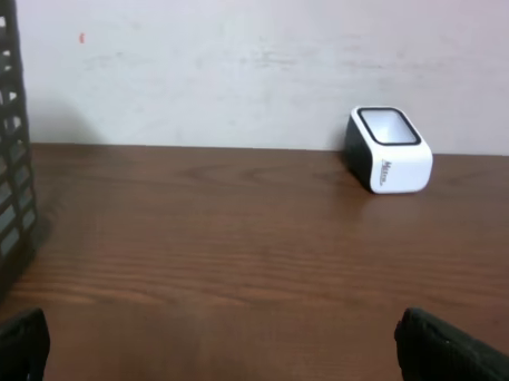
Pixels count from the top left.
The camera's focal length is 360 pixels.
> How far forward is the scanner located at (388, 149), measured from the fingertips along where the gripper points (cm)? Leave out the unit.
37.8
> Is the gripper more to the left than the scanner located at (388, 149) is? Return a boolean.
True
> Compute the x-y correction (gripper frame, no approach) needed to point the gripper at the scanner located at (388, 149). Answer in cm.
right: 21.7 / down: 7.3
